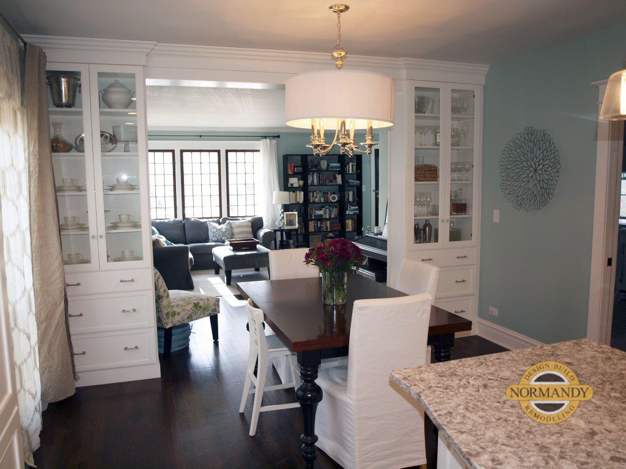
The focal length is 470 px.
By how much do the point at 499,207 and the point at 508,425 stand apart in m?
3.36

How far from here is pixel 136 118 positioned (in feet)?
11.7

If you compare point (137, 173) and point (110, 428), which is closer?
point (110, 428)

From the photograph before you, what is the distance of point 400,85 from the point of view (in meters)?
4.17

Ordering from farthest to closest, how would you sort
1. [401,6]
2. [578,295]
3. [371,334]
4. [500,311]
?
[500,311], [578,295], [401,6], [371,334]

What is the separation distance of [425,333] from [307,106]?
123 centimetres

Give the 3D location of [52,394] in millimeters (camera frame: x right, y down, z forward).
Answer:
(-1722, 1056, 3131)

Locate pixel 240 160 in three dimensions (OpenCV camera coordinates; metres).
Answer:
(-1.42, -1.46, 9.32)

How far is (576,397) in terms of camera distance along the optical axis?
4.52ft

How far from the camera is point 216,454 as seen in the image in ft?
8.55

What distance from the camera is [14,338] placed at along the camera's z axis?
2.53 metres

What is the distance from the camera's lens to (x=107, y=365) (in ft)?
11.8

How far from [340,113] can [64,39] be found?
7.45 ft

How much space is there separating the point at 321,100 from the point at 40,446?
2.49 metres

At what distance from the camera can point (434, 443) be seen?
8.88 ft

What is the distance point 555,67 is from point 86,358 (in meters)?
4.20

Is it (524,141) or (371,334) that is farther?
(524,141)

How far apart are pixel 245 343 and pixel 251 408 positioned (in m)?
1.36

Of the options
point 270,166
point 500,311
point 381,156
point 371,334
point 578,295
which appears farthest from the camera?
point 270,166

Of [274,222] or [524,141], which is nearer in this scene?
[524,141]

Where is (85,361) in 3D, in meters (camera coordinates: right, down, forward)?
(-1.70, 0.95, 3.54)

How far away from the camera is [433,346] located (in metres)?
2.80

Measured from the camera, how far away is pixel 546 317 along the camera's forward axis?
382 cm
